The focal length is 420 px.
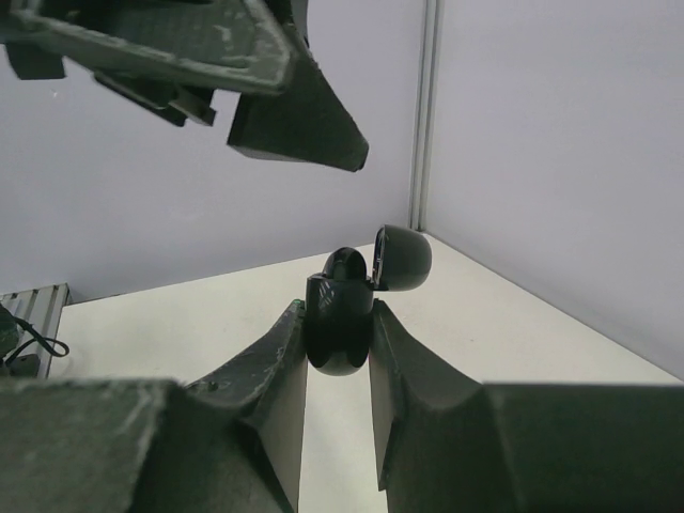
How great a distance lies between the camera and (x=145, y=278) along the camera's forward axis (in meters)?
0.775

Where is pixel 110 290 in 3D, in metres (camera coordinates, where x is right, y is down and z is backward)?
(-0.427, 0.056, -0.756)

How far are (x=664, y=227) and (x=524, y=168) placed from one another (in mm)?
229

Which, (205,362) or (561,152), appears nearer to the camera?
(205,362)

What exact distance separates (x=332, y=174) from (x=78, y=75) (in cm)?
45.7

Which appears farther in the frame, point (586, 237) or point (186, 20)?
point (586, 237)

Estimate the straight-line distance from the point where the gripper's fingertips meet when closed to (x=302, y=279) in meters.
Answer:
0.585

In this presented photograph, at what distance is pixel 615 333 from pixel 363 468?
431 mm

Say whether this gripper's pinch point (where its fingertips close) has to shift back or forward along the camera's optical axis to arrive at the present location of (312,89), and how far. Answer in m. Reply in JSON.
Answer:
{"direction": "forward", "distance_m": 0.035}

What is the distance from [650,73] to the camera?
0.496m

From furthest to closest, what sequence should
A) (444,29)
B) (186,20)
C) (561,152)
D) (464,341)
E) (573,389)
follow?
(444,29), (561,152), (464,341), (186,20), (573,389)

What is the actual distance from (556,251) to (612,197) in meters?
0.124

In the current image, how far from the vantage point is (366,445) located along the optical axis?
1.376 ft

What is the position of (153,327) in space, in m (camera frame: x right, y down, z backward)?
(-0.275, 0.099, -0.599)

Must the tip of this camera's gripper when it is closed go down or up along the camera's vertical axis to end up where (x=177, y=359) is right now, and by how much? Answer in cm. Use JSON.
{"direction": "down", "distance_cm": 11.2}

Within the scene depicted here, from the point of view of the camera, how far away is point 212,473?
4.7 cm

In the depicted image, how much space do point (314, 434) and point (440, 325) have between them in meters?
0.261

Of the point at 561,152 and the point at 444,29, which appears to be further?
the point at 444,29

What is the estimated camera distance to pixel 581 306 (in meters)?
0.636

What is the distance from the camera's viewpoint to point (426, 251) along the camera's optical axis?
126 mm

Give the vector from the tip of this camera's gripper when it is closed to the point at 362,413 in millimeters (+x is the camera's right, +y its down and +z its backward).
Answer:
(23, 152, -308)

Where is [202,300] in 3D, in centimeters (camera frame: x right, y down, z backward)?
(-22.6, 6.6, -66.5)

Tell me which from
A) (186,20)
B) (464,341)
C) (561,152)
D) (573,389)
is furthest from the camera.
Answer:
(561,152)

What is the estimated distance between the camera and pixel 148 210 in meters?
0.728

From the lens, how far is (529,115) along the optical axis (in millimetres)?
658

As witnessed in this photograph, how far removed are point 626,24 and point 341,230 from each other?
23.19 inches

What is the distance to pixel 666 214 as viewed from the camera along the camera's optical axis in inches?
19.99
